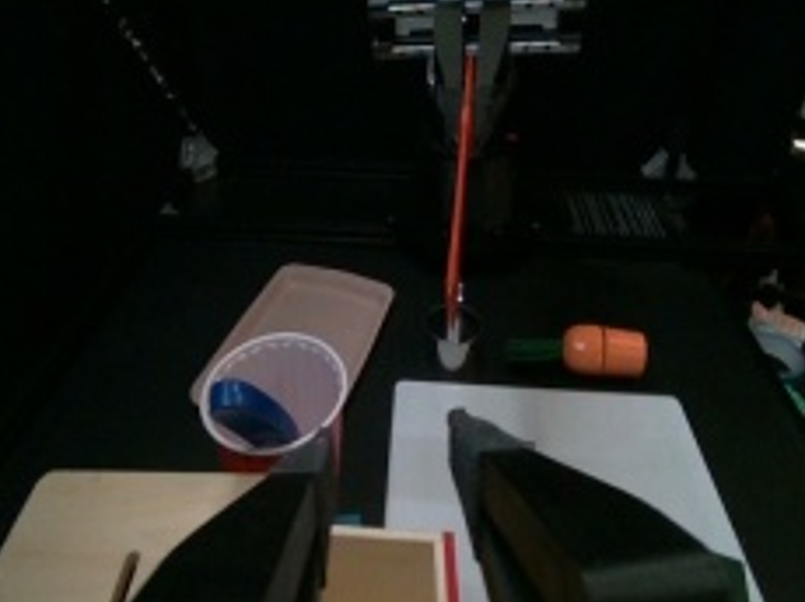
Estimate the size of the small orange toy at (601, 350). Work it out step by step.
True span ≈ 8.0 cm
Edge pixels: (561, 350), (645, 350)
Span in the image = 645 - 561 = 84 px
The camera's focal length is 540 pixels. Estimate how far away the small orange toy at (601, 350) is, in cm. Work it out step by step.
Distance from the camera = focal length × true span / span in the image = 540 × 8.0 / 84 = 51.4 cm
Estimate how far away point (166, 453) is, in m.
0.495
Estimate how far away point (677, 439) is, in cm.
48.5
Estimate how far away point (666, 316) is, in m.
0.617
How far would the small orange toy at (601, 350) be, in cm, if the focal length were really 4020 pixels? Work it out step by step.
Distance from the camera = focal length × true span / span in the image = 4020 × 8.0 / 84 = 382.9 cm
